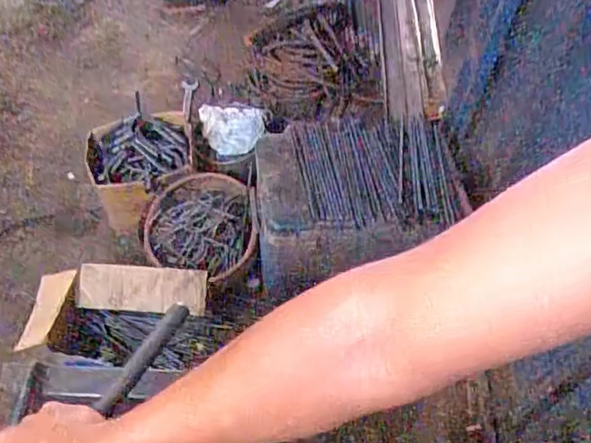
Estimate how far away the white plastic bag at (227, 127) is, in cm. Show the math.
Endpoints: (201, 130), (265, 130)
Physical size: about 19.8 cm
Apparent size = 265 - 201 = 64 px
Focal length: about 570 px
Depth = focal length * physical size / apparent size = 570 * 19.8 / 64 = 176.3 cm
